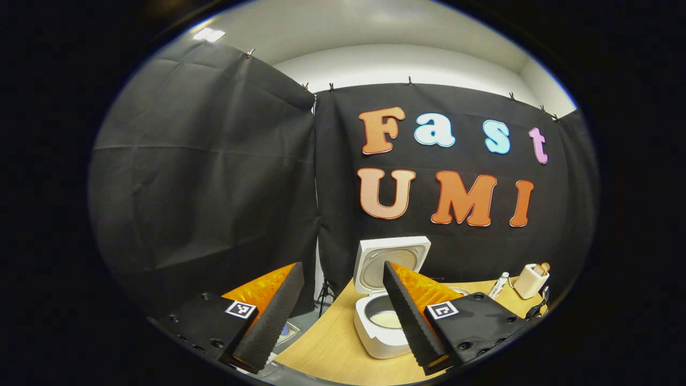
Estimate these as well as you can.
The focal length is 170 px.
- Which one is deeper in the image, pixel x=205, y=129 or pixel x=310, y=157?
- Pixel x=310, y=157
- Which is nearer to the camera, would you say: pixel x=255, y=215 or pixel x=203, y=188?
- Pixel x=203, y=188
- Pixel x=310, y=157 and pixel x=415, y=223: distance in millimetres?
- 770 millimetres
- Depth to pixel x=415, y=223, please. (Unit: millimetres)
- 843 millimetres
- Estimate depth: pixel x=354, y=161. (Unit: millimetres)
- 967 millimetres
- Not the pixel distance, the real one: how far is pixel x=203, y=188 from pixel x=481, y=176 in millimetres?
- 1242 millimetres
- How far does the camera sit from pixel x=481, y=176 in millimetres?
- 686 millimetres
